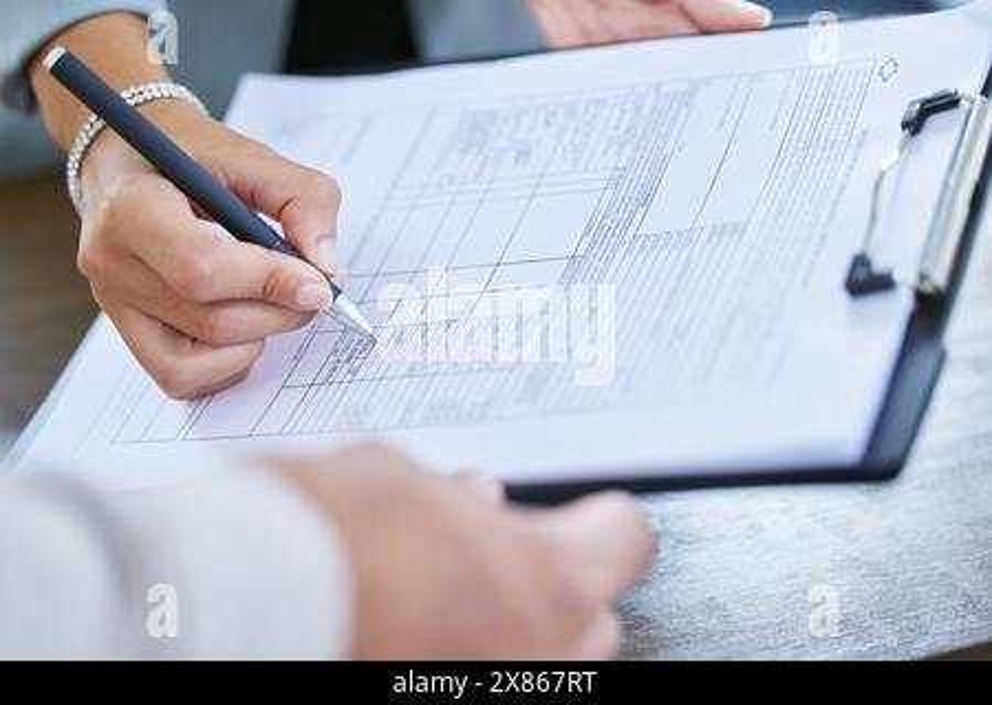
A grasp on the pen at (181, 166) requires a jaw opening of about 0.4 in.
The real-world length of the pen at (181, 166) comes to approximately 5.6 in.
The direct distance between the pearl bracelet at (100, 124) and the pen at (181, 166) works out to 2.4 in.
